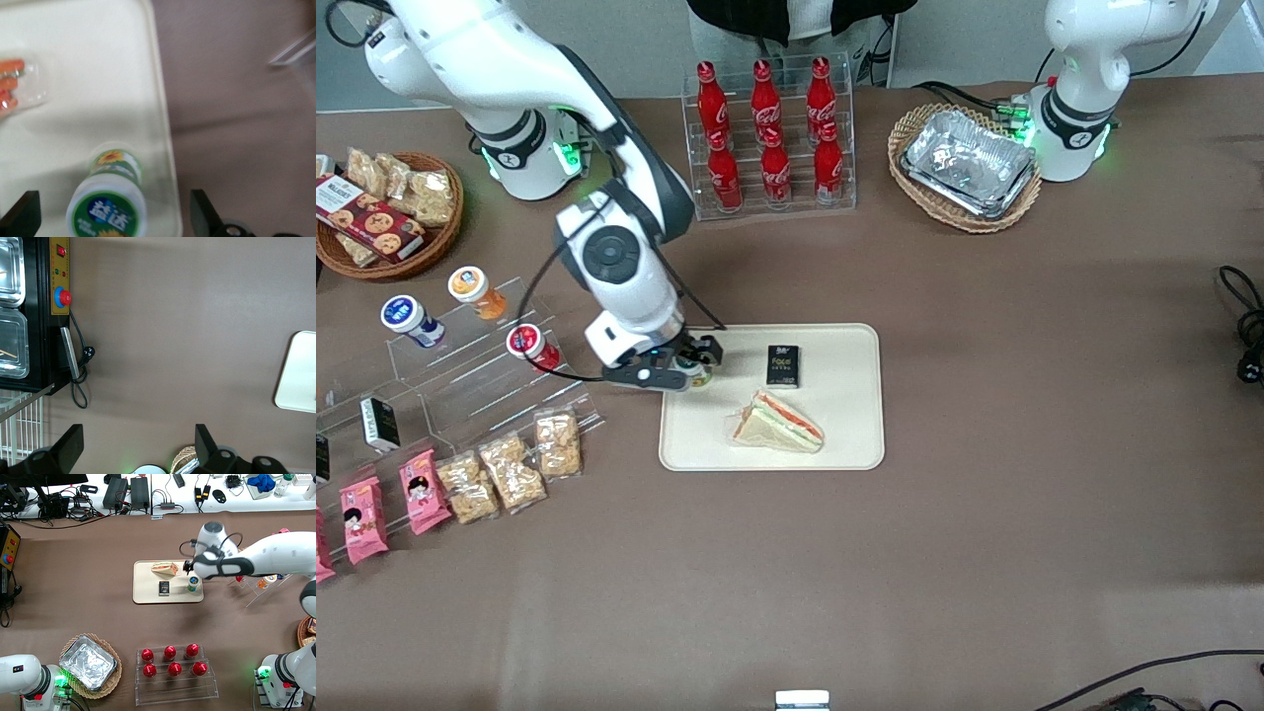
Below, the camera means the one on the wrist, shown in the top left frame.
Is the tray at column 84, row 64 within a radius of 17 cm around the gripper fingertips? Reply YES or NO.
YES

